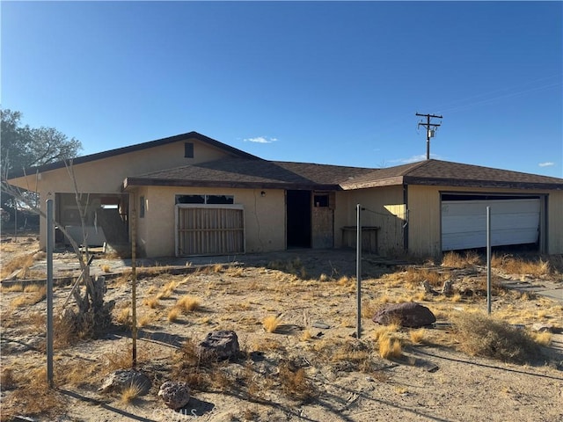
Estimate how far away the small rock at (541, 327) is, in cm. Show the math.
Endpoints: (530, 326), (552, 328)
Actual span ≈ 33.5 cm
Span in the image = √((552 - 530)² + (328 - 326)²) = 22 px
Focal length ≈ 390 px
Distance = focal length · actual span / span in the image = 390 · 33.5 / 22 = 593.9 cm
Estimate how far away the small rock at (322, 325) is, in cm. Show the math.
Endpoints: (311, 324), (330, 326)
Actual span ≈ 30.7 cm
Span in the image = √((330 - 311)² + (326 - 324)²) = 19 px
Distance = focal length · actual span / span in the image = 390 · 30.7 / 19 = 630.2 cm
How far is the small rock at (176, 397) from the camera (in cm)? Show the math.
Endpoints: (157, 394), (190, 394)
Actual span ≈ 30.7 cm
Span in the image = 190 - 157 = 33 px
Distance = focal length · actual span / span in the image = 390 · 30.7 / 33 = 362.8 cm
